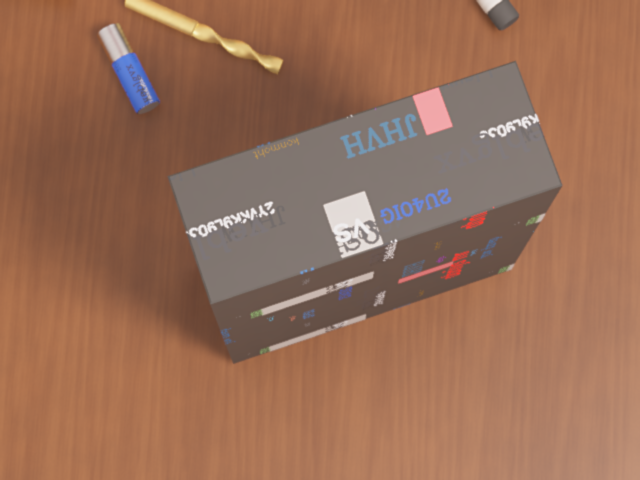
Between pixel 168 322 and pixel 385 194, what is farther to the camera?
pixel 168 322

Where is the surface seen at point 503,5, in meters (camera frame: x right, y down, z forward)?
(0.101, -0.129, 1.010)

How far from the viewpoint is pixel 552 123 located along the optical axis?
39.87 inches

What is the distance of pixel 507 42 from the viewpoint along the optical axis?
102.1 cm

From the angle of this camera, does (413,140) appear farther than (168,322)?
No

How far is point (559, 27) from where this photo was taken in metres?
1.023

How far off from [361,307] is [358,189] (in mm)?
166

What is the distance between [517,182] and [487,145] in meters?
0.021

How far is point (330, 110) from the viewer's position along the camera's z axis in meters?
1.014

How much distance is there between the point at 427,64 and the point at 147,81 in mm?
155

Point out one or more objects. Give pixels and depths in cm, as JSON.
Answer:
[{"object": "battery", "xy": [128, 68], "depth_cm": 100.3}, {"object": "box", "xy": [368, 211], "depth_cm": 78.3}]

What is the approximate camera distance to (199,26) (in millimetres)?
1016

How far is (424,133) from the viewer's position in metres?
0.790

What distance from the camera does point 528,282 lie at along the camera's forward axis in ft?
3.269

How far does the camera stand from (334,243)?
0.781 m

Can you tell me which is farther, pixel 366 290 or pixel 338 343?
pixel 338 343

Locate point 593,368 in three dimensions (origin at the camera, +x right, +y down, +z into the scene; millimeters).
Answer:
(147, 69, 988)

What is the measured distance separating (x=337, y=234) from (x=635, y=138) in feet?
0.946
